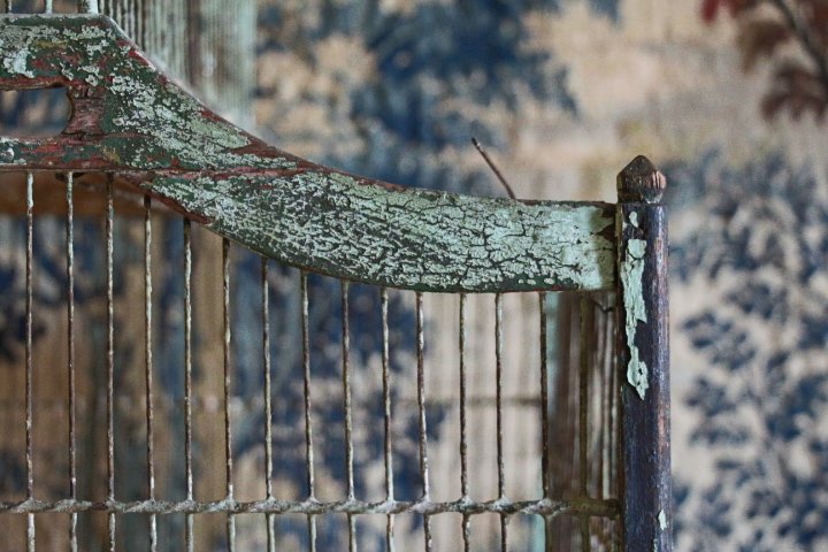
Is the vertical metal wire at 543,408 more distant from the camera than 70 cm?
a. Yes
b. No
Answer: b
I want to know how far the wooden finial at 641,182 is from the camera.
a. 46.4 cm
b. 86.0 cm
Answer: a
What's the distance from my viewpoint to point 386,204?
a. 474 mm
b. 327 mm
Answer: a
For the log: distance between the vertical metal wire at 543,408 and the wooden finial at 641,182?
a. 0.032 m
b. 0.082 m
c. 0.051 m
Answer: b
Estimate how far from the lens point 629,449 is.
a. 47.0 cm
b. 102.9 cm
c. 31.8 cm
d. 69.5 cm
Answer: a
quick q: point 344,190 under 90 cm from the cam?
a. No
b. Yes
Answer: b
